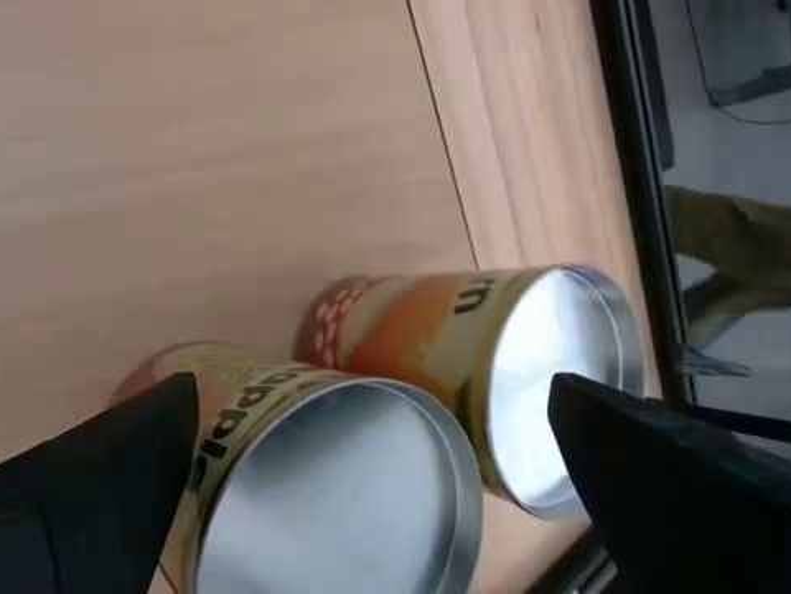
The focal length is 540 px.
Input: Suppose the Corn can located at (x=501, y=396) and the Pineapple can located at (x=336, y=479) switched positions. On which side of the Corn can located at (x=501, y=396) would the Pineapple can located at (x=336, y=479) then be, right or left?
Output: Right.
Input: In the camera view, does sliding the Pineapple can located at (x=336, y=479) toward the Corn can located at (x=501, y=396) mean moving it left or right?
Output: Right.
